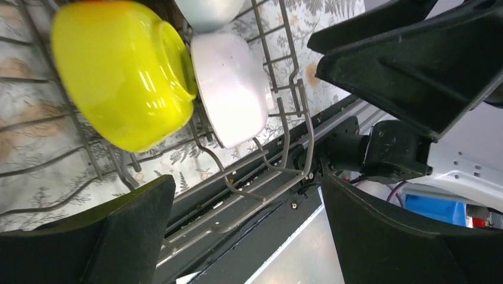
Tell me the distance from the viewpoint to the lime bowl located at (121, 71). Answer in cm. Leave out the unit. 14.7
Should the end effector go left or right so it's aligned with the lime bowl located at (121, 71)? left
